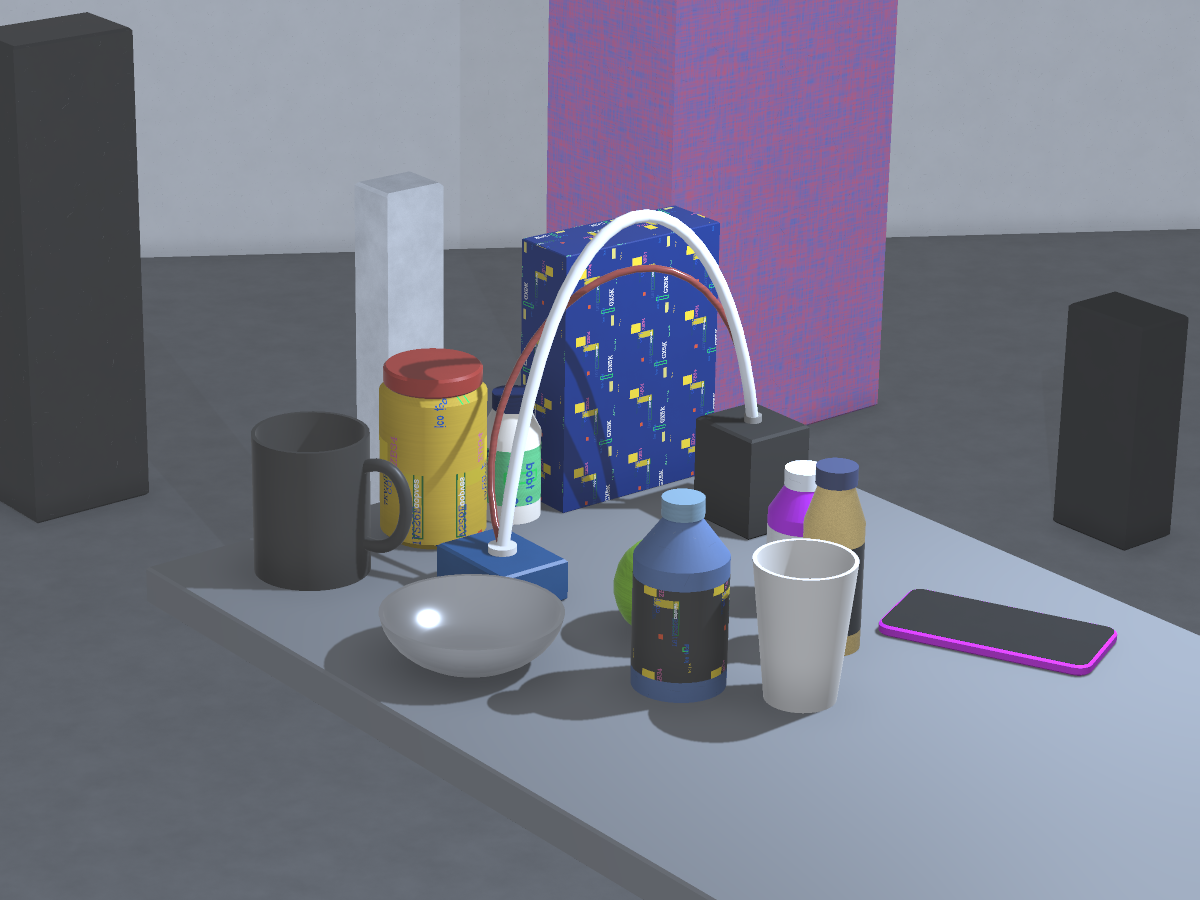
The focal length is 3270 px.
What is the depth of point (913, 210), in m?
6.078
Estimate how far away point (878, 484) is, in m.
4.935
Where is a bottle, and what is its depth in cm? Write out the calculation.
Location: (680, 605)
Opposite edges: (677, 702), (684, 489)
Span in the image = √((684 - 677)² + (702 - 489)²) = 213 px
Real span ≈ 14.7 cm
Distance = focal length · real span / span in the image = 3270 · 14.7 / 213 = 225.7 cm
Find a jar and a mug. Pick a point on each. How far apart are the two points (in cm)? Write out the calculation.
Jar: at (434, 444), depth ≈ 244.5 cm
Mug: at (317, 501), depth ≈ 238.1 cm
Difference across the image ≈ 9.2 cm
Depth difference = 244.5 - 238.1 = 6.4 cm
Straight-line distance = √(difference across the image² + depth difference²) = √(9.2² + 6.4²) = 11.2 cm
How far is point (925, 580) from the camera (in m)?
2.443
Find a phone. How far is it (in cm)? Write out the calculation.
Location: (999, 632)
Opposite edges: (891, 609), (1105, 654)
Span in the image = √((1105 - 891)² + (654 - 609)²) = 219 px
Real span ≈ 16.0 cm
Distance = focal length · real span / span in the image = 3270 · 16.0 / 219 = 238.9 cm
